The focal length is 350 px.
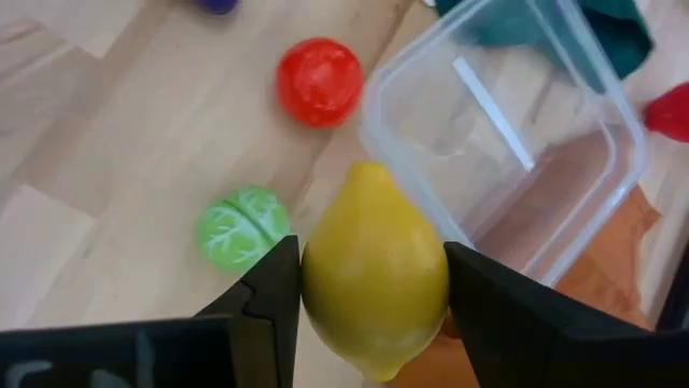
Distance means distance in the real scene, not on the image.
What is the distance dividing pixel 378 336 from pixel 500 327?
0.029 metres

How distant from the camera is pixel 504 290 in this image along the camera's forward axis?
0.243ft

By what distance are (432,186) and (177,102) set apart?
0.186 m

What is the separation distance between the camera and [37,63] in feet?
0.629

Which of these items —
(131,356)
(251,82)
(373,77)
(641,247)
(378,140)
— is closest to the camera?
(131,356)

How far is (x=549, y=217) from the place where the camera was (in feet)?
0.821

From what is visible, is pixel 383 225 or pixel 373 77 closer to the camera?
pixel 383 225

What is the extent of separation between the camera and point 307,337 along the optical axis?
7.1 cm

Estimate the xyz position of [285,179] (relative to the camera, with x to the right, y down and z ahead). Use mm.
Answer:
(-38, -12, 235)

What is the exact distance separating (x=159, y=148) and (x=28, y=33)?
0.088 meters

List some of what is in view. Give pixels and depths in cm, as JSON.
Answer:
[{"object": "lemon", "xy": [375, 268], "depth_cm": 8.5}]

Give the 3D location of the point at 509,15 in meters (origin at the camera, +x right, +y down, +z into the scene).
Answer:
(0.116, -0.125, 0.241)

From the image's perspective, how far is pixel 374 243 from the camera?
0.087 m

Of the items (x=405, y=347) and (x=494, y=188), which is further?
(x=494, y=188)

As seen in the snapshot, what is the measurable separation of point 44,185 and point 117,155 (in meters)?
0.039

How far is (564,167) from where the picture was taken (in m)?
0.274

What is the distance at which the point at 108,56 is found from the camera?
203 mm

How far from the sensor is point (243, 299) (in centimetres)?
6.8
